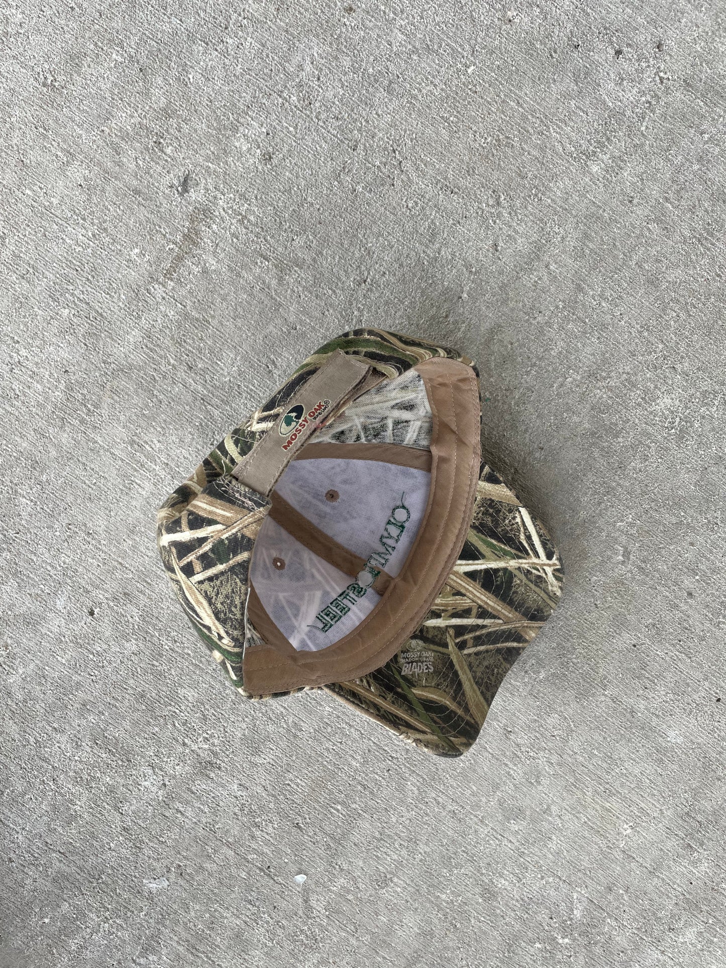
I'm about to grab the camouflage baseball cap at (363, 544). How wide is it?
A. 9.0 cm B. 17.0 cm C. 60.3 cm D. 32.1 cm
B.

